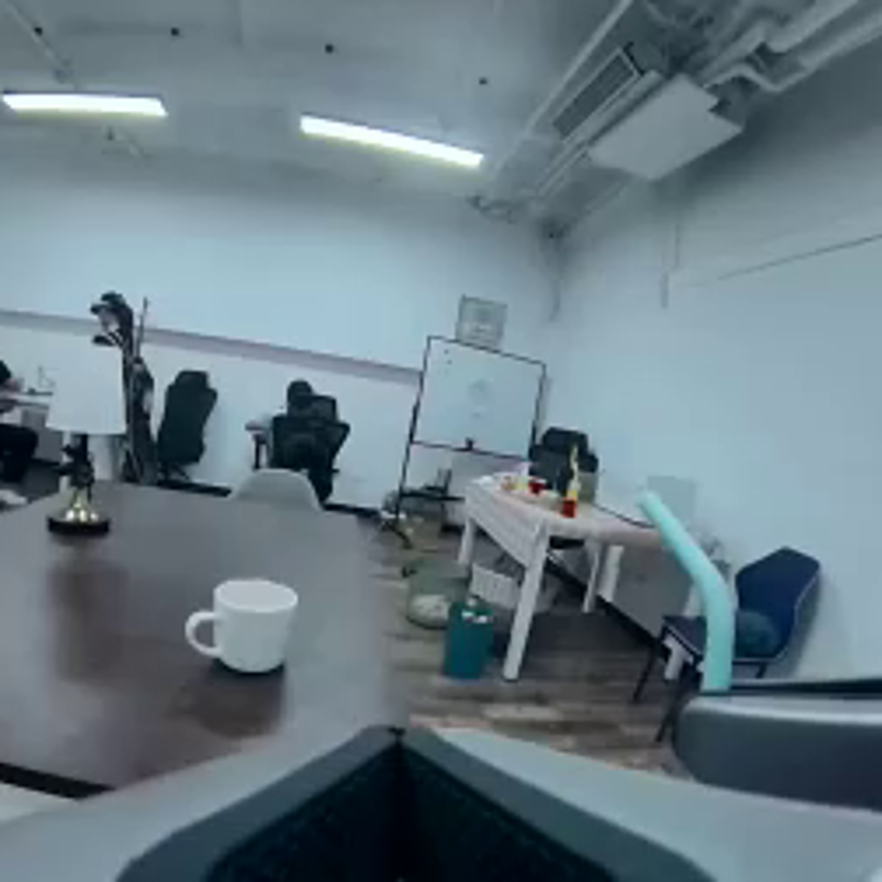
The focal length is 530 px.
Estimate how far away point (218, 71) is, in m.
3.145
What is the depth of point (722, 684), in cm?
13.3
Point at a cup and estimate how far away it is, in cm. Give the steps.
Position in the image: (253, 614)
Opposite edges: (195, 614), (288, 633)
Apparent size = √((288 - 195)² + (633 - 614)²) = 95 px
Real size ≈ 11.1 cm
Depth = focal length · real size / apparent size = 530 · 11.1 / 95 = 61.9 cm
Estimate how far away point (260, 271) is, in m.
4.259
